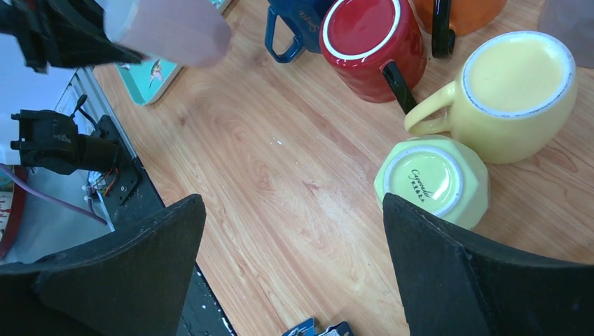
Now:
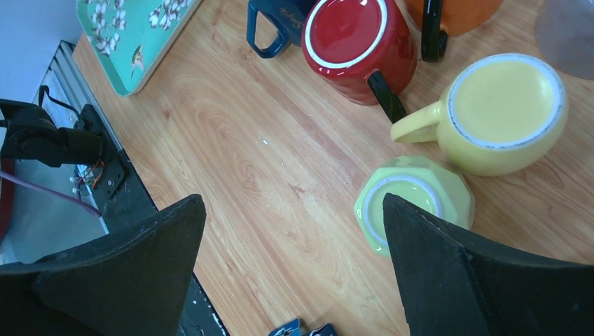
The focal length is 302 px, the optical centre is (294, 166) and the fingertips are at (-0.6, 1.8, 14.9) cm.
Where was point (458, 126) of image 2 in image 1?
[473, 99]
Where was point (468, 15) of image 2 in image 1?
[474, 15]
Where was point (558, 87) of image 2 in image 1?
[567, 57]
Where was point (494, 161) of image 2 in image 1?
[509, 133]
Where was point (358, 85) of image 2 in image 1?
[373, 77]
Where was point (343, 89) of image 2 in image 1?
[358, 82]
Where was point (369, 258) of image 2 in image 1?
[385, 252]
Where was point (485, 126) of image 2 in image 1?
[499, 98]
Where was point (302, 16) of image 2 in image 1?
[318, 19]
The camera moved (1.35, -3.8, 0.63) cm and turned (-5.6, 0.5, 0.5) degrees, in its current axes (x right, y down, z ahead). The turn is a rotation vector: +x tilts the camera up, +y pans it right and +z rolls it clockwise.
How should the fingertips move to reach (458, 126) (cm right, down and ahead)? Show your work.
Match in image 1: (473, 99)
Lens distortion: small
Without the rotation = (473, 99) rotated by (5.6, -0.5, -0.5) degrees = (474, 66)
Shift in y = 66 - 126 = -60 px
Pixels from centre = 66 - 166 = -100 px
Depth = (focal length · move down - pixels from centre · move ahead) / shift = (302 · (-3.8) - (-100) · 0.63) / (-60) = (-1147.6 - (-63)) / (-60) = -1084.6 / (-60) = 18.1 cm
Right of the camera = (x - centre x) · depth / focal length = (458 - 294) · 18.1 / 302 = 9.8 cm
Down from the camera = (y - centre y) · depth / focal length = (126 - 166) · 18.1 / 302 = -2.4 cm
Offset = (right, down, depth) - fingertips = (9.8, -2.4, 18.1) - (-0.6, 1.8, 14.9) = (10.4, -4.2, 3.2) cm
If I closed now, would that point be between the fingertips? no
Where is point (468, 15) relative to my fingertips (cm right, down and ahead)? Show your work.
Match in image 1: (474, 15)
Lens distortion: small
Without the rotation = (474, 15) rotated by (5.6, -0.5, -0.5) degrees = (479, -25)
Shift in y = -25 - 15 = -40 px
Pixels from centre = -25 - 166 = -191 px
Depth = (focal length · move down - pixels from centre · move ahead) / shift = (302 · (-3.8) - (-191) · 0.63) / (-40) = (-1147.6 - (-120.33)) / (-40) = -1027.27 / (-40) = 25.7 cm
Right of the camera ≈ 15.0 cm
Down from the camera ≈ -13.0 cm
Offset = (right, down, depth) - fingertips = (15.0, -13.0, 25.7) - (-0.6, 1.8, 14.9) = (15.6, -14.8, 10.8) cm
If I closed now, would that point be between the fingertips? no
